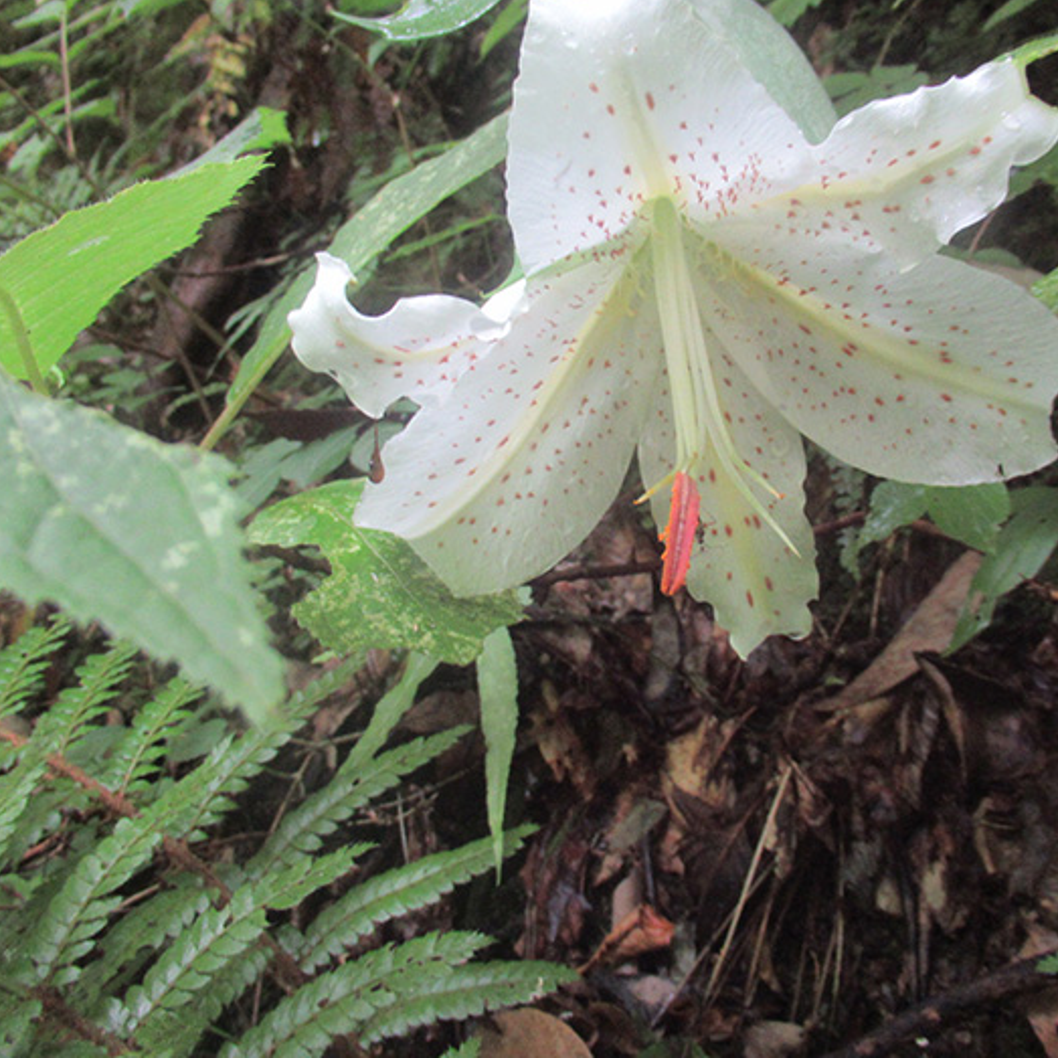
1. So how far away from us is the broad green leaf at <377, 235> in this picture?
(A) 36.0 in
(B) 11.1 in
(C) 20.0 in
B
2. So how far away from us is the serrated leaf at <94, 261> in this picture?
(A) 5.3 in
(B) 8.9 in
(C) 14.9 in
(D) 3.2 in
B
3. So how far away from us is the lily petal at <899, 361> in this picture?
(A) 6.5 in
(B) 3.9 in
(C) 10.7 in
C
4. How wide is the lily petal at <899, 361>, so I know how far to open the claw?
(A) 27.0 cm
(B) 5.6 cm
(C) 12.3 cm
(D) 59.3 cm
B
